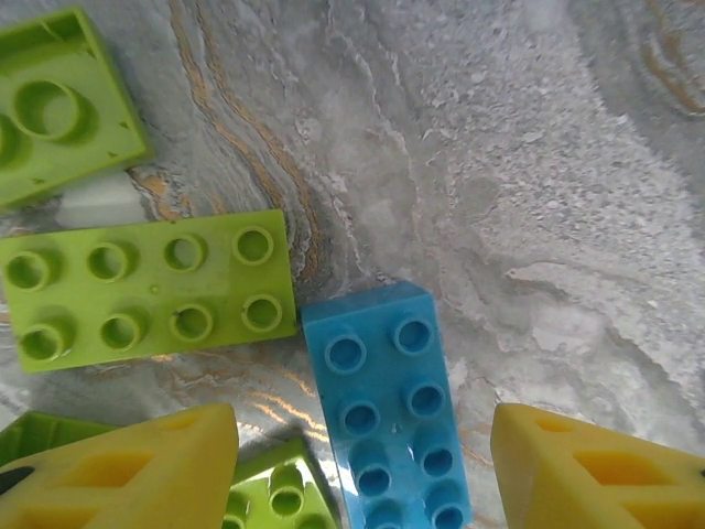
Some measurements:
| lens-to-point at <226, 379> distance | 11.6cm |
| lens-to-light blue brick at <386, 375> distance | 10.2cm |
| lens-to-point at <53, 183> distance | 9.1cm |
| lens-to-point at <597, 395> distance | 13.7cm |
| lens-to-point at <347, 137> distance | 11.4cm |
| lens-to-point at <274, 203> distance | 11.3cm |
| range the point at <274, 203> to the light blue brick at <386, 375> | 5.2cm |
